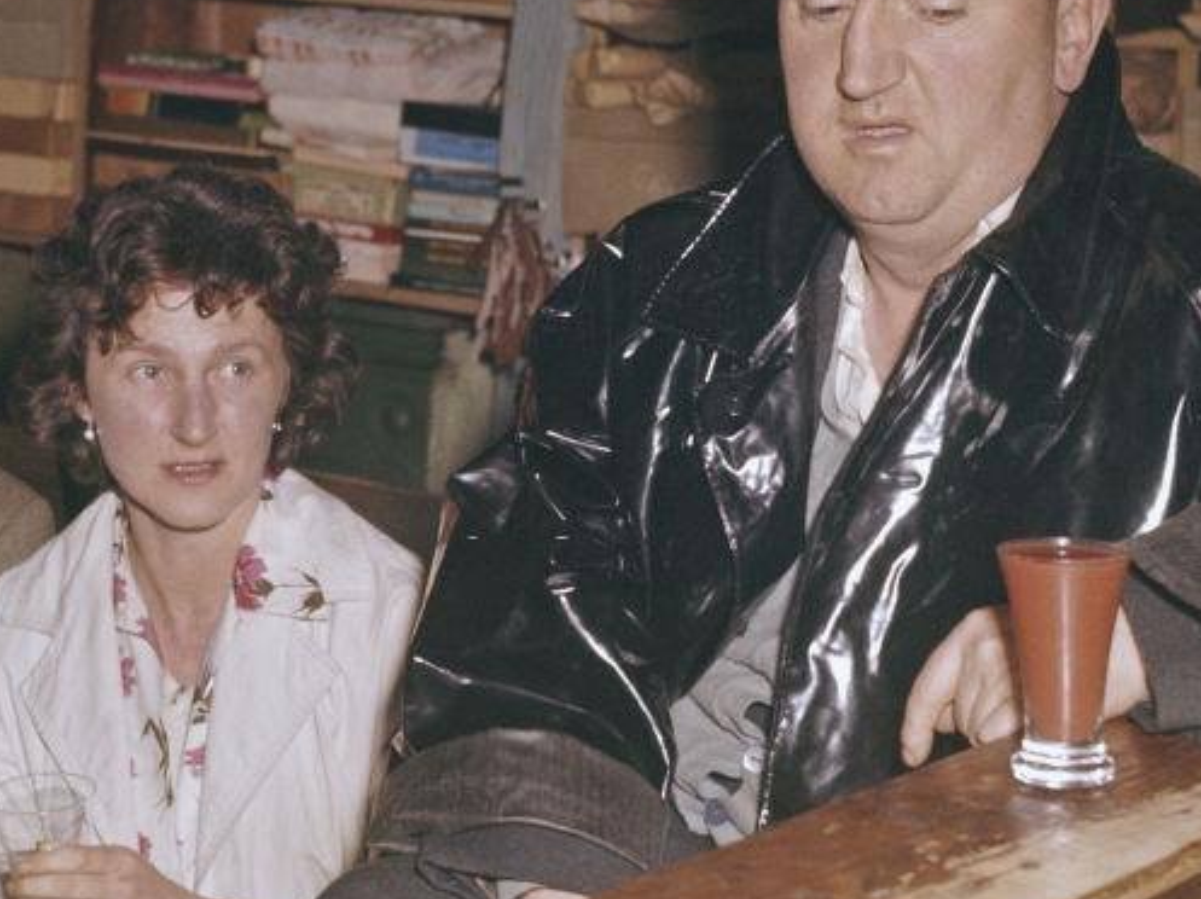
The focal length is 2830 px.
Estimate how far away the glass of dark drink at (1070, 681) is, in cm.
192.3
